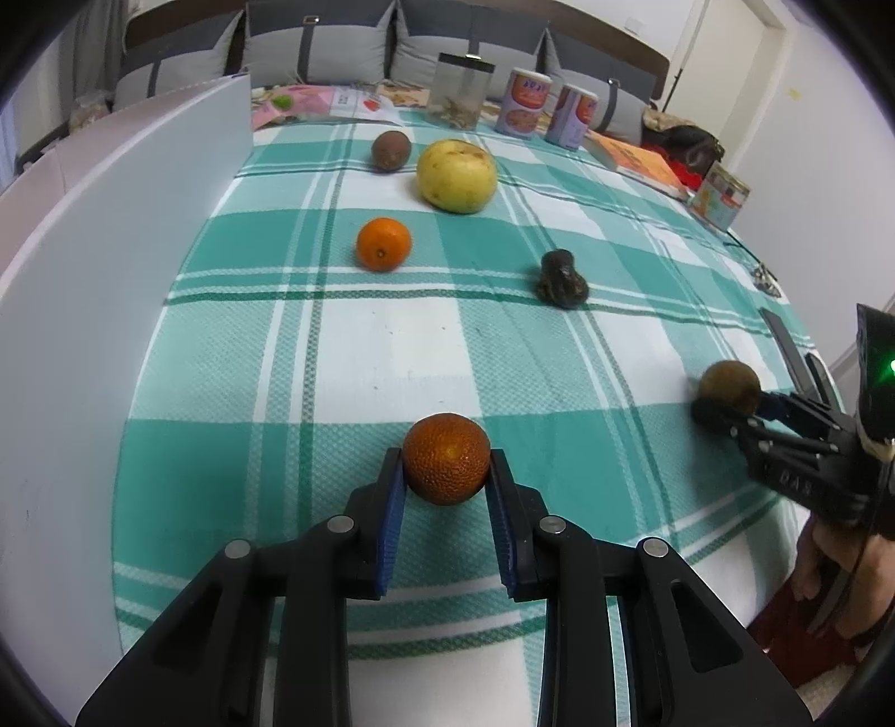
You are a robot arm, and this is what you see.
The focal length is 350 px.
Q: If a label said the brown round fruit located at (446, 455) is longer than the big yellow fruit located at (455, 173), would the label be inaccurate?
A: yes
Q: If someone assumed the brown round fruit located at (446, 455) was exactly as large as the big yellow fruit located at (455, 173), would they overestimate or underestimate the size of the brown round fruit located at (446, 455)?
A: overestimate
